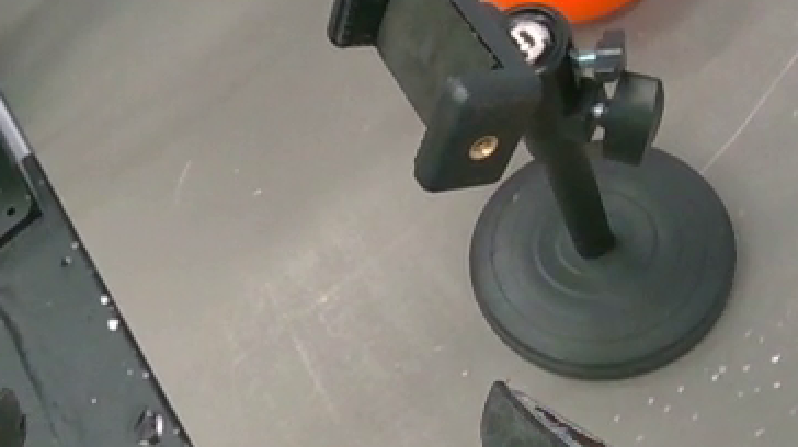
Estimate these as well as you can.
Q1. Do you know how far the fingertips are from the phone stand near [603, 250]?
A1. Approx. 26.7 cm.

